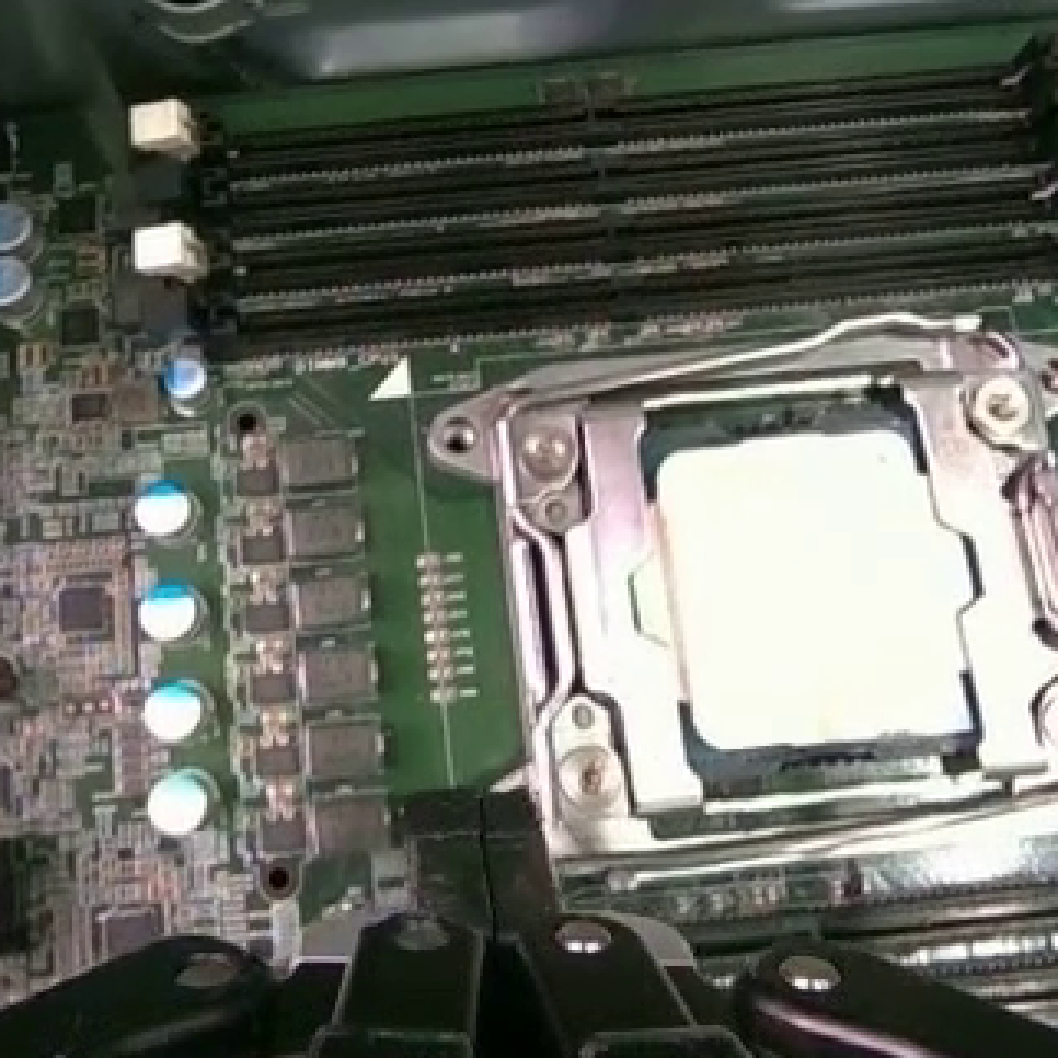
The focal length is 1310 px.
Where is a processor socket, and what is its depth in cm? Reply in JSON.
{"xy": [803, 616], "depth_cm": 18.5}
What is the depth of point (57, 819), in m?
0.185
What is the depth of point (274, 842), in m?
0.184
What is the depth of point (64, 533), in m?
0.197
